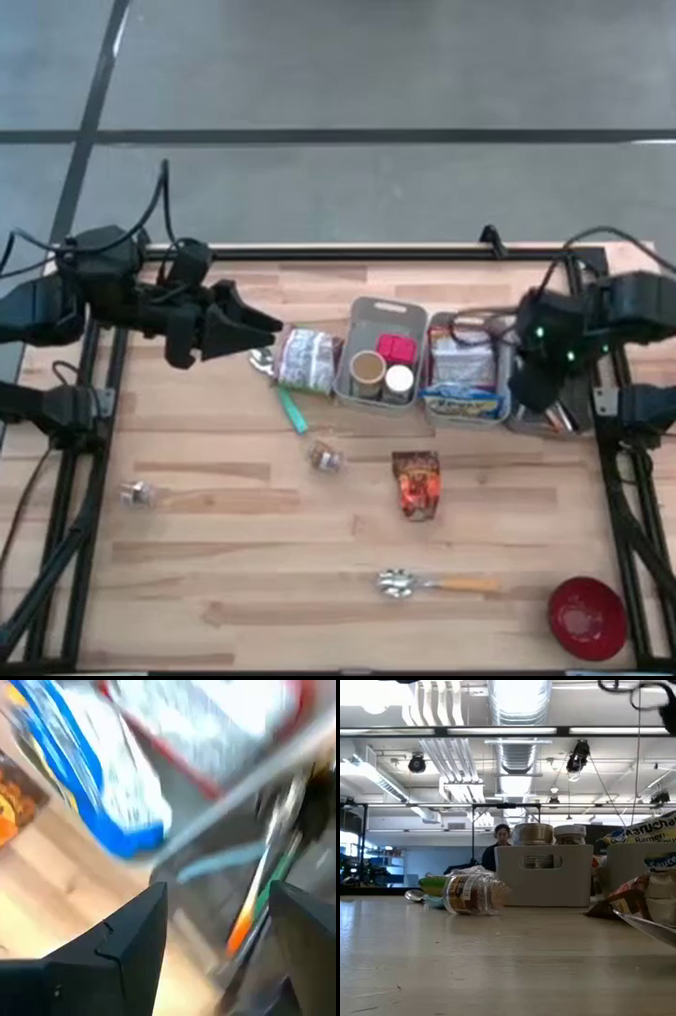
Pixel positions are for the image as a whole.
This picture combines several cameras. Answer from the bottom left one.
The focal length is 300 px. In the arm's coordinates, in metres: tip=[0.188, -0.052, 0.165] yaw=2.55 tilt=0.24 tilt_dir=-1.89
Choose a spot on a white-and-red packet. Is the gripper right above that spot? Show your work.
White-and-red packet: pixel (217, 717)
Going straight down, the gripper lands at: (218, 840)
Gap right in the image ≈ -0.003 m
Gap up in the image ≈ 0.096 m
Image right, in the arm's axes = (cos(yaw), sin(yaw)) = (cos(2.55), sin(2.55)) = (-0.830, 0.558)
Image up, in the arm's axes = (-sin(yaw), cos(yaw)) = (-0.558, -0.830)
Move = gap right × image right + gap up × image up = -0.003 × (-0.830, 0.558) + 0.096 × (-0.558, -0.830) = (-0.051, -0.081) m
Goal = tip + move = (0.188, -0.052) + (-0.051, -0.081) = (0.137, -0.133) m
Length of the move = √((-0.051)² + (-0.081)²) = 0.096 m
Lined up (within 0.02 m)? 0.096 ≥ 0.02, so no
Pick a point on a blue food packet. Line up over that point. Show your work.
Blue food packet: pixel (101, 783)
Going straight down, the gripper lands at: (218, 840)
Gap right in the image ≈ -0.066 m
Gap up in the image ≈ 0.044 m
Image right, in the arm's axes = (cos(yaw), sin(yaw)) = (cos(2.55), sin(2.55)) = (-0.830, 0.558)
Image up, in the arm's axes = (-sin(yaw), cos(yaw)) = (-0.558, -0.830)
Move = gap right × image right + gap up × image up = -0.066 × (-0.830, 0.558) + 0.044 × (-0.558, -0.830) = (0.030, -0.073) m
Goal = tip + move = (0.188, -0.052) + (0.030, -0.073) = (0.218, -0.125) m
Length of the move = √(0.030² + (-0.073)²) = 0.079 m
Already lined up (within 0.02 m)? 0.079 ≥ 0.02, so no
